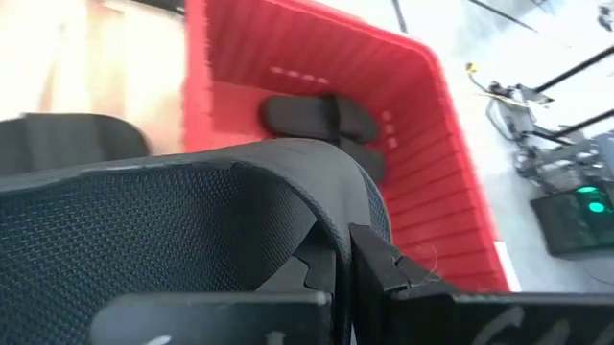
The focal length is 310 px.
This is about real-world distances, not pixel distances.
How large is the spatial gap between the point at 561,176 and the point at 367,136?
113.24 inches

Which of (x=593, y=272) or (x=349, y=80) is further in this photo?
(x=593, y=272)

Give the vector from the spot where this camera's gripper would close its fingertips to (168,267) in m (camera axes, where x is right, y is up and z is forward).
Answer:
(-0.062, -0.016, 0.005)

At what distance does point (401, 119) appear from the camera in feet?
2.017

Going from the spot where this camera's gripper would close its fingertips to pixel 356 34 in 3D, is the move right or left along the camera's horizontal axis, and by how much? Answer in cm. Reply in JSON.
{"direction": "right", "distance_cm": 6.6}

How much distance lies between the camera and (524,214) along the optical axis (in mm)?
2396

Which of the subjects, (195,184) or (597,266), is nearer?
(195,184)

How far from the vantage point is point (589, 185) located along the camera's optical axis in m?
2.264

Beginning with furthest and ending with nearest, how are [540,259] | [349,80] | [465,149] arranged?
[540,259] > [349,80] > [465,149]

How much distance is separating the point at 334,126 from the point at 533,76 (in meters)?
3.965

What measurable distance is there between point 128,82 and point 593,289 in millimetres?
3367

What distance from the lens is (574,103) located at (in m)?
3.039

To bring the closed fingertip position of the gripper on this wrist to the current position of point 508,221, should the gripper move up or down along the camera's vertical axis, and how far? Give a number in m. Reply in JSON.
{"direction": "down", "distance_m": 0.335}

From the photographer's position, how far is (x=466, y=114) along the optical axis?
2.548 metres

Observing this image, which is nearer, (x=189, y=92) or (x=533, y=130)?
(x=189, y=92)

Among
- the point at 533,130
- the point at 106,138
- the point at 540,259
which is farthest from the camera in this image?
the point at 533,130

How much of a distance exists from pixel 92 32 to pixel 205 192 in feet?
1.819

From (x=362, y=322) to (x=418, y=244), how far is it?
52.2 cm

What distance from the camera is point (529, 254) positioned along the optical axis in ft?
7.312

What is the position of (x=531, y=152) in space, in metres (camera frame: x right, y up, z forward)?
(2.000, 0.186, 2.744)

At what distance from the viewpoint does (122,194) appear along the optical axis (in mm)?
106

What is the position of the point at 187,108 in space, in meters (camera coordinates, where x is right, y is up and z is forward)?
(-0.119, 0.064, 0.307)

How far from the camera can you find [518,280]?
2.058 m

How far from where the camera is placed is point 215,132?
0.530 metres

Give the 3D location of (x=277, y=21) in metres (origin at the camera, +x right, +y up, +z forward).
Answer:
(-0.042, 0.216, 0.439)

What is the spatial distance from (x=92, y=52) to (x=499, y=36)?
411.3 cm

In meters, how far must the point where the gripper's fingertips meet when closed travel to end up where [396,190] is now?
0.531
